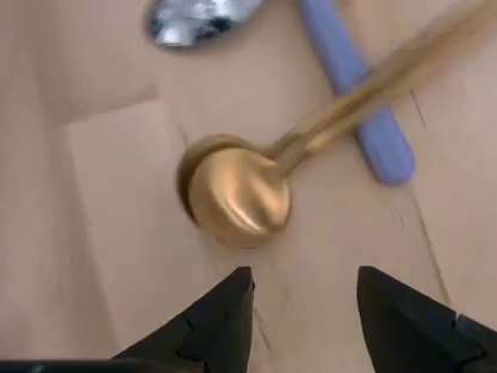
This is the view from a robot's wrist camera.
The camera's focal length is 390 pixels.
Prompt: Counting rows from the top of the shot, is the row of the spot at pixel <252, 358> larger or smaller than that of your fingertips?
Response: larger

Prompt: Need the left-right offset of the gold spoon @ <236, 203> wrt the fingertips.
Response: 0.9 inches left

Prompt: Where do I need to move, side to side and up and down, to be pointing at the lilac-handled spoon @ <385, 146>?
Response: 1.4 inches right, 1.0 inches up

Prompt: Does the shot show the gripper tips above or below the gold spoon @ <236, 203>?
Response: below

